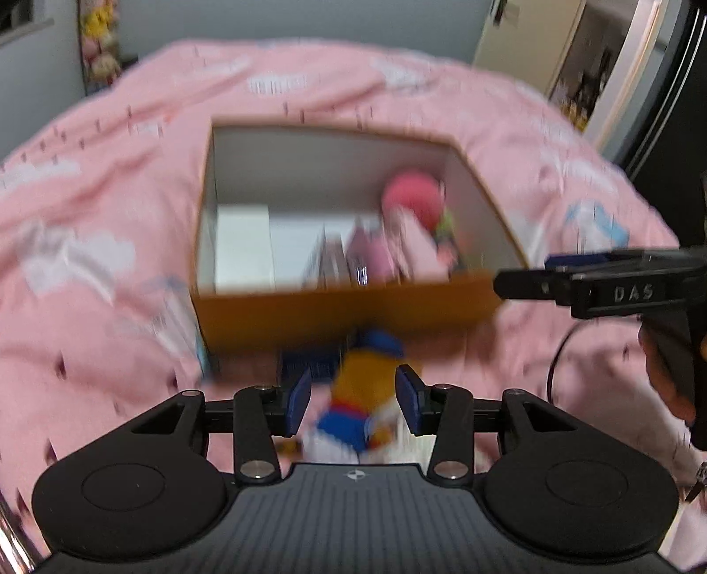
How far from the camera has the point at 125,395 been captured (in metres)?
0.191

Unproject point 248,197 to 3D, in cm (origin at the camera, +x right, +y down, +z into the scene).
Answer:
(-13.6, -12.6, 39.5)

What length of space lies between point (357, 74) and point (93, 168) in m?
0.599

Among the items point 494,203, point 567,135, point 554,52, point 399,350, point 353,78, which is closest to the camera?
point 399,350

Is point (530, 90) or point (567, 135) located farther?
point (530, 90)

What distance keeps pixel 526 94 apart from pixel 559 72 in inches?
56.75

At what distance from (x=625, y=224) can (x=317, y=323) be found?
411 mm

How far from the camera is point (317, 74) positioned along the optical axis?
62.8cm

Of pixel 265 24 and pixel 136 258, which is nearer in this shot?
pixel 136 258

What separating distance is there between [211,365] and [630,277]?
1.023 feet

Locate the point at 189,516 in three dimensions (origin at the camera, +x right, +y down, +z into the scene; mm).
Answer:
(-29, 39, 43)

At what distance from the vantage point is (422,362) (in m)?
0.320

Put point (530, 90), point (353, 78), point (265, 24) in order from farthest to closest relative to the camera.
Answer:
point (265, 24), point (530, 90), point (353, 78)

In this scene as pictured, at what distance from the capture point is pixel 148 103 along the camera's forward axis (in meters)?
0.483

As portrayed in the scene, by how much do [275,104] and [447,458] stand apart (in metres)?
0.591

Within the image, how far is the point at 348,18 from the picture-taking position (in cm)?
150.4

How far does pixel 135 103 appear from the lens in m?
0.473

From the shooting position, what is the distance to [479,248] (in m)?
0.362

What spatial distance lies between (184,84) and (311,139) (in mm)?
494

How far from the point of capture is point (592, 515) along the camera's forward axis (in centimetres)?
3.8

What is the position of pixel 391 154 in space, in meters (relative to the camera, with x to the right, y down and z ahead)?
(0.046, -0.175, 0.384)

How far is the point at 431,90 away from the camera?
832 millimetres

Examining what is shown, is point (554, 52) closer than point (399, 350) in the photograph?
No
